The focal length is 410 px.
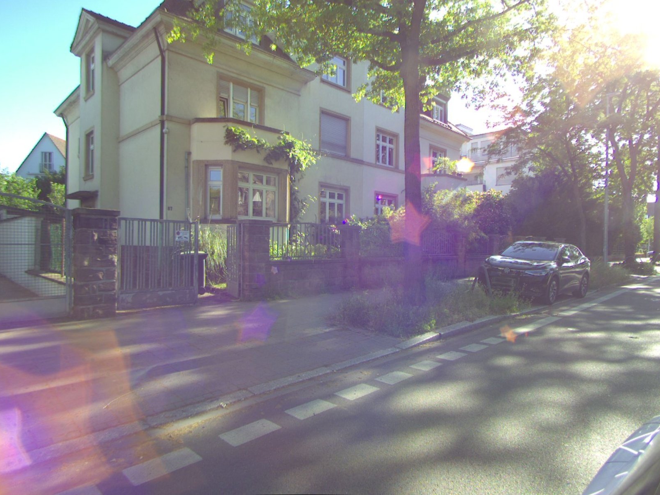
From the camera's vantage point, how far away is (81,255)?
260 inches

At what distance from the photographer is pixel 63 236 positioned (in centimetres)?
805

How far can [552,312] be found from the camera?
31.7 feet

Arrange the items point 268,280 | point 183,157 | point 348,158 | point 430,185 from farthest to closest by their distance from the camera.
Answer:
point 430,185 > point 348,158 > point 183,157 > point 268,280

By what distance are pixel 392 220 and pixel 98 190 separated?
11.3 meters

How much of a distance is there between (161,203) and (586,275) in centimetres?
1334

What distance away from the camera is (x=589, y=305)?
1077cm

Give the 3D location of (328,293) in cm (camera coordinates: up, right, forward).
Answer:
(-112, -5, 1052)

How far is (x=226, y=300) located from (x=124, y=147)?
380 inches

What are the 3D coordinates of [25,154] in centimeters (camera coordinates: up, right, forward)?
(1149, -3926, 5021)

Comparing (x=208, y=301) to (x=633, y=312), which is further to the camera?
(x=633, y=312)

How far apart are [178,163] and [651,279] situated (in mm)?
21104

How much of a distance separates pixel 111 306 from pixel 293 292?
13.7 ft

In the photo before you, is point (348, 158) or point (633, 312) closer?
point (633, 312)

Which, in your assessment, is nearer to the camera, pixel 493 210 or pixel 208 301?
pixel 208 301

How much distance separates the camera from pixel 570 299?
1203 centimetres

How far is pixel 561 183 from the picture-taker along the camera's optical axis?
27907mm

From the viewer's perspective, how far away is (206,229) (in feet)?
40.3

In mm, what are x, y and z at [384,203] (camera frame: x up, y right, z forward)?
(2214, 2788, 21570)

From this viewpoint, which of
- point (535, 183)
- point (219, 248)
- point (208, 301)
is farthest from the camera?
point (535, 183)

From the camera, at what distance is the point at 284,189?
48.3 feet

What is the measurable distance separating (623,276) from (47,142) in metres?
60.5

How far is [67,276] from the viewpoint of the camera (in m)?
6.60
